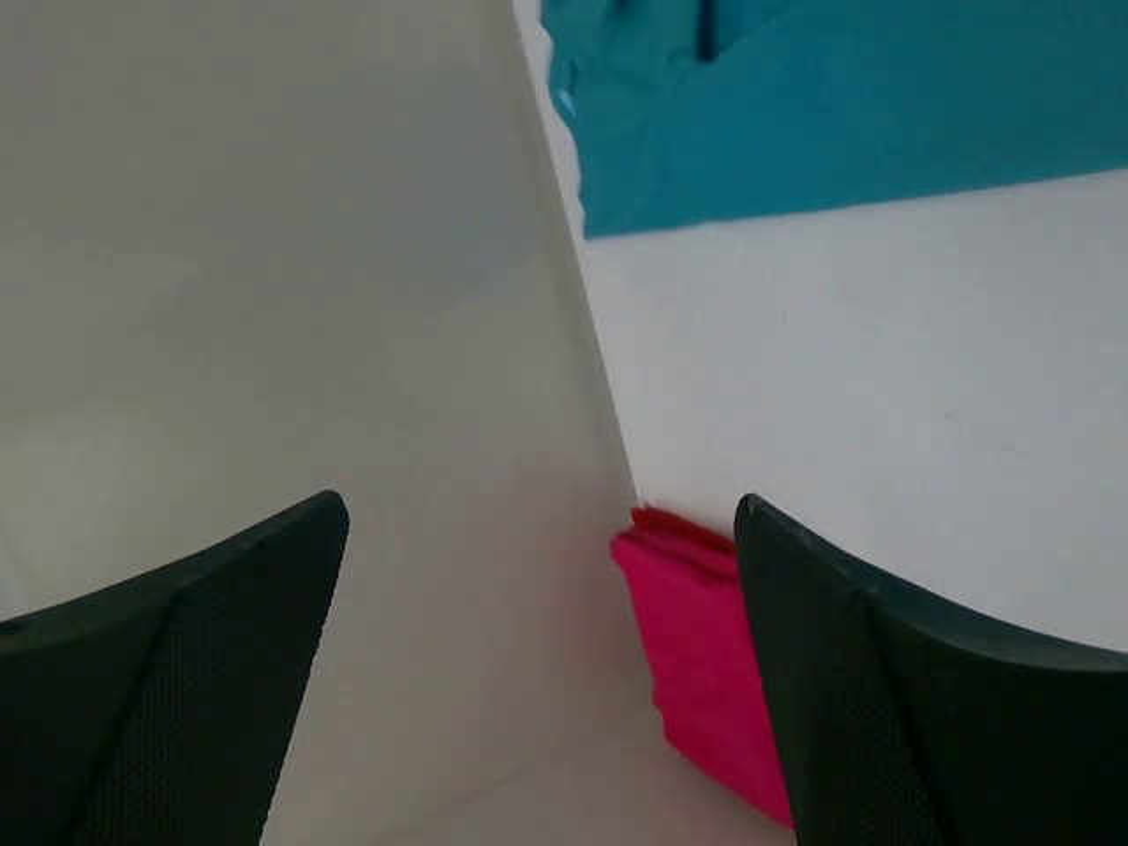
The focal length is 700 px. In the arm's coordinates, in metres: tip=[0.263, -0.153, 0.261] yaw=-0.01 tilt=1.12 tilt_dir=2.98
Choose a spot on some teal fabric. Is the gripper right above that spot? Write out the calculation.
Teal fabric: at (707, 110)
Going straight down, the gripper lands: right of the picture
Gap right in the picture ≈ -0.261 m
Gap up in the picture ≈ -0.026 m
Picture right, in the arm's axes = (cos(yaw), sin(yaw)) = (cos(-0.01), sin(-0.01)) = (1.000, -0.010)
Picture up, in the arm's axes = (-sin(yaw), cos(yaw)) = (0.010, 1.000)
Move = gap right · picture right + gap up · picture up = -0.261 · (1.000, -0.010) + (-0.026) · (0.010, 1.000) = (-0.261, -0.023) m
Target = tip + move = (0.263, -0.153) + (-0.261, -0.023) = (0.002, -0.176) m
Distance to move = √((-0.261)² + (-0.023)²) = 0.262 m
Lined up (within 0.02 m)? 0.262 ≥ 0.02, so no
